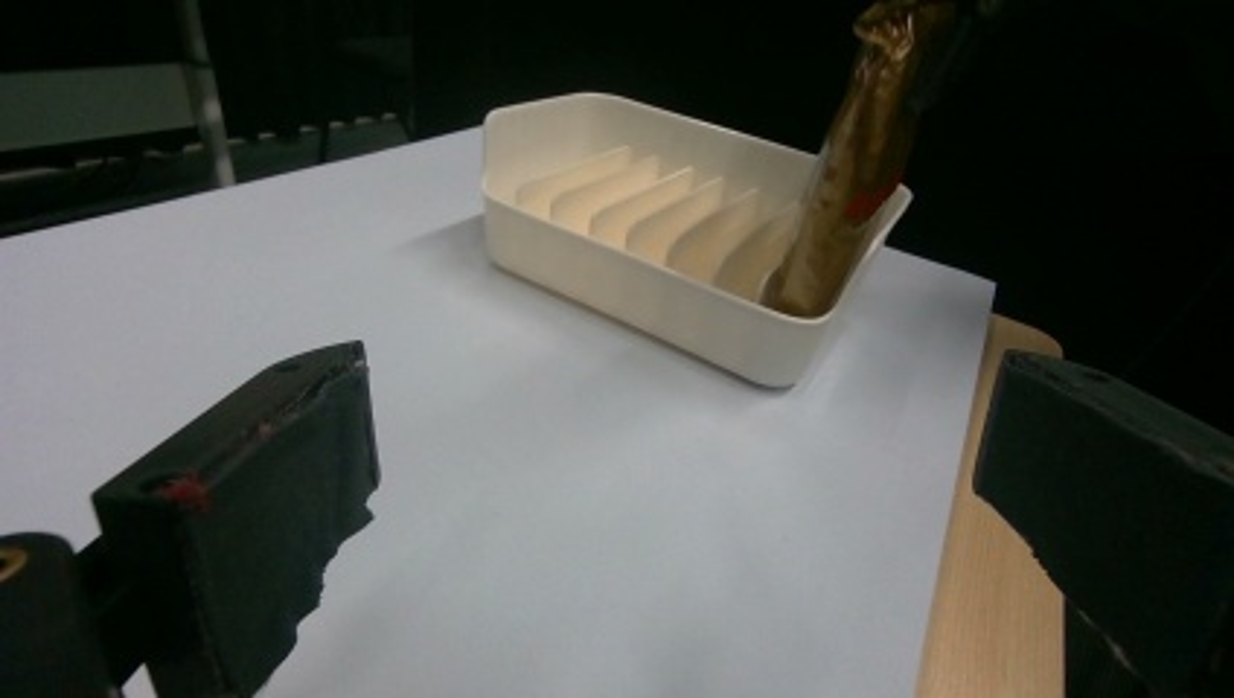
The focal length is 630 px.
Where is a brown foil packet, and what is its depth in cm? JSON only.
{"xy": [795, 289], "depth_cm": 31.9}
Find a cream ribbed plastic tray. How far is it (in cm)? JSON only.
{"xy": [641, 199], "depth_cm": 38.0}
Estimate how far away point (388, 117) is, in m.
2.500
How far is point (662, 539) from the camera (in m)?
0.248
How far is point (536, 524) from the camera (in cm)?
24.4
